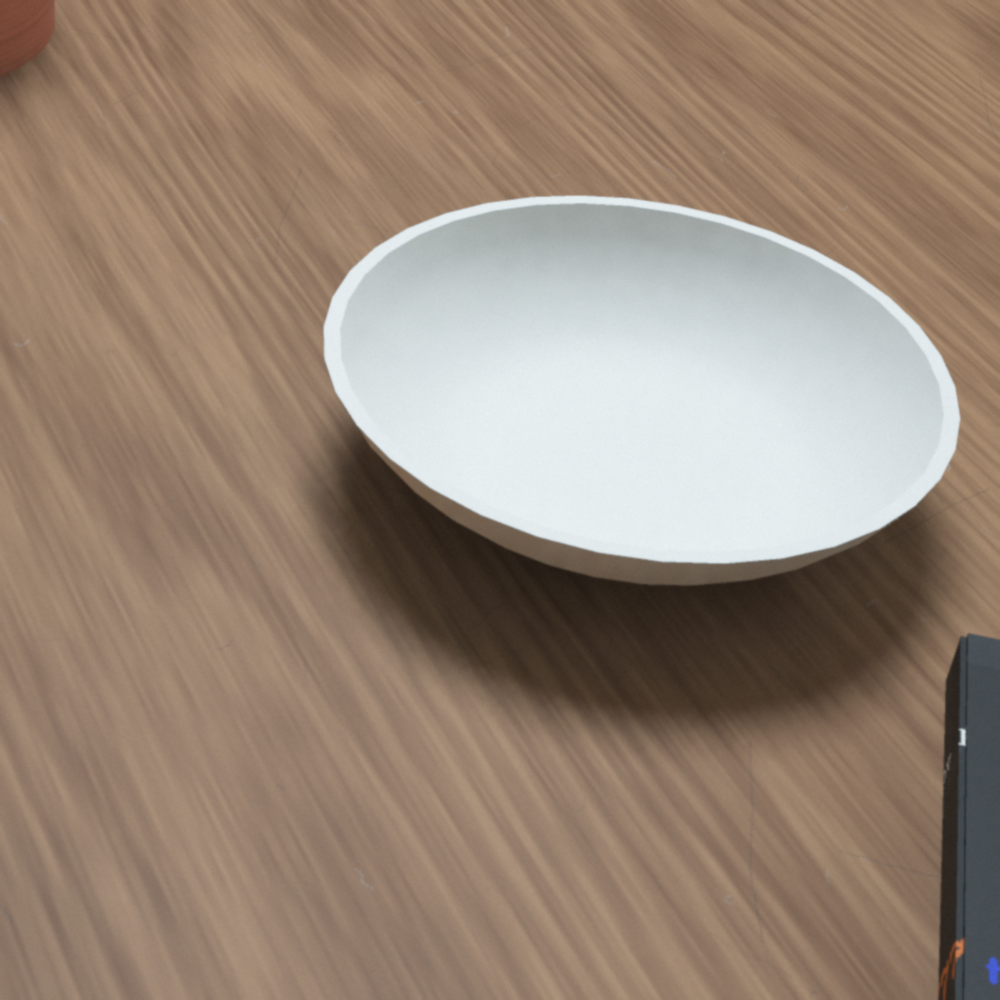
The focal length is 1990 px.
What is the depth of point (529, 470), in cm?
38.2
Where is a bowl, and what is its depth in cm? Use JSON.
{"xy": [639, 388], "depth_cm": 40.8}
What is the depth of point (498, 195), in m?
0.47
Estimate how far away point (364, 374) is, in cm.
37.6
